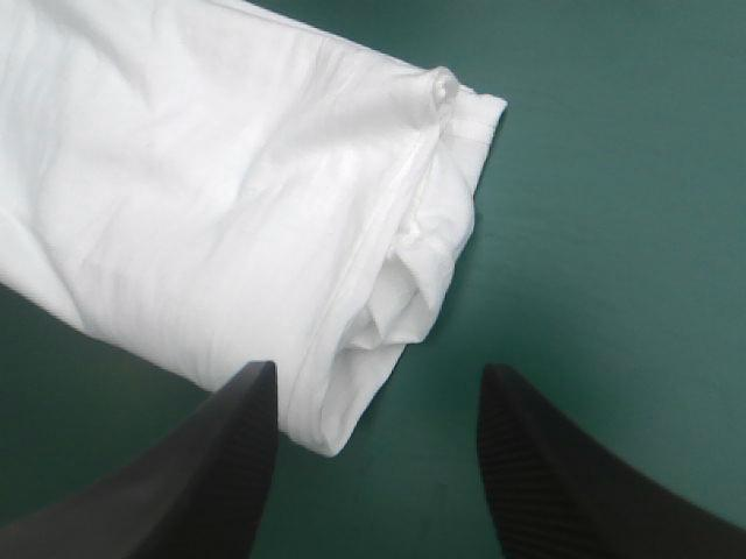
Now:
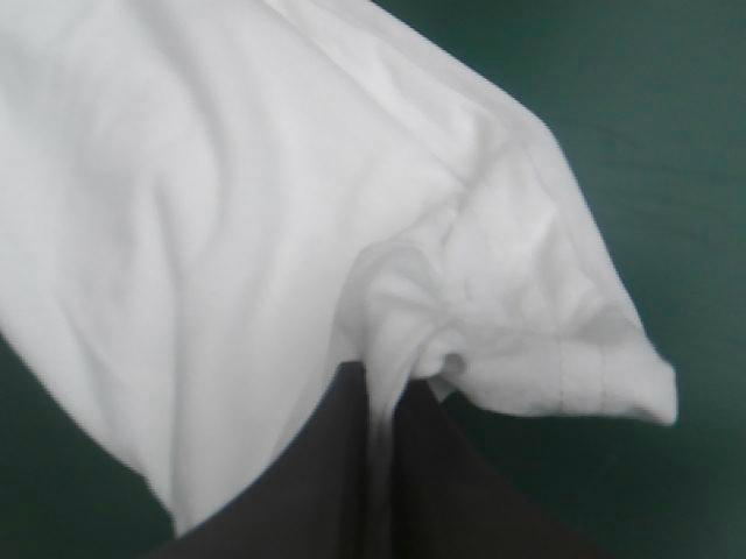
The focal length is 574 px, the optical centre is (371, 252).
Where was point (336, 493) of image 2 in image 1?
on the gripper
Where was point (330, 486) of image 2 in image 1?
on the gripper
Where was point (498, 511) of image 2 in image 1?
on the gripper
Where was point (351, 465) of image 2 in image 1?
on the gripper
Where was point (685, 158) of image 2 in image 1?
[402, 49]
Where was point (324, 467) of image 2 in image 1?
on the gripper
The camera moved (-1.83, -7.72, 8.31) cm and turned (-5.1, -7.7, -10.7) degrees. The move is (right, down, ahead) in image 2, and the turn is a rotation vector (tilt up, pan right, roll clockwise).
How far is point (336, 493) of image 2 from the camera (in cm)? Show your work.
Same point in image 1: it moves with the camera, so can't triangulate
Estimated depth ≈ 7.3 cm
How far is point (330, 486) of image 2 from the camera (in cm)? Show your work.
Same point in image 1: it moves with the camera, so can't triangulate
Estimated depth ≈ 7.5 cm
